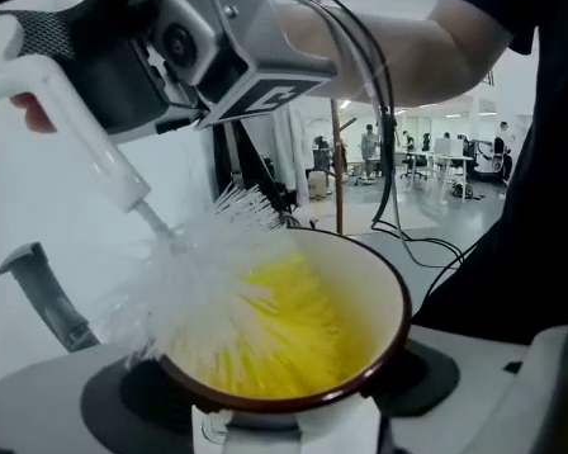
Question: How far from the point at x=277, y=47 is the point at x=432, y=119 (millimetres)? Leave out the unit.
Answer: 4427

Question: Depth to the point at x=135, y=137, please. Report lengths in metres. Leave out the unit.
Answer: 0.080

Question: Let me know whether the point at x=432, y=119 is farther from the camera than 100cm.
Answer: Yes.

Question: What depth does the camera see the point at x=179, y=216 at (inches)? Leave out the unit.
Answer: 18.5

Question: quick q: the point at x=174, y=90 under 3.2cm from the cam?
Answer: No.

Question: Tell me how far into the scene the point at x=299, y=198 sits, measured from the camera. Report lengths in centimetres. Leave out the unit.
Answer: 123.1

